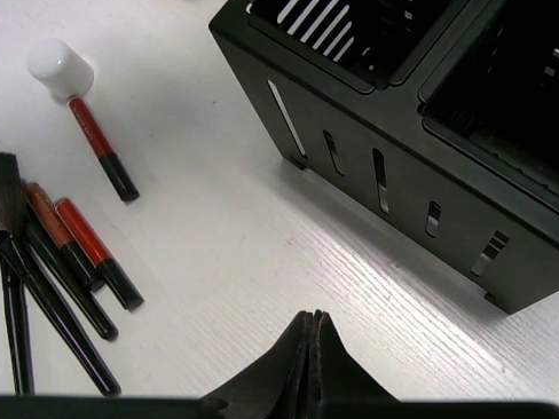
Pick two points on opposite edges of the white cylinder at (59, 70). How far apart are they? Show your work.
Physical span ≈ 3.4 cm
Edge pixels: (46, 85), (75, 52)
Span in pixels = √((75 − 46)² + (85 − 52)²) = 44 px
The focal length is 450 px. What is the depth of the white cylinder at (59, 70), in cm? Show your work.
Distance = focal length × physical span / span in pixels = 450 × 3.4 / 44 = 34.8 cm
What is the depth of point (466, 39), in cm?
17.3
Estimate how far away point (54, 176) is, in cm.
34.7
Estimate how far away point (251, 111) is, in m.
0.331
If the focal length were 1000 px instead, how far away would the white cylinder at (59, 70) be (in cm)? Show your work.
Distance = focal length × physical span / span in pixels = 1000 × 3.4 / 44 = 77.3 cm
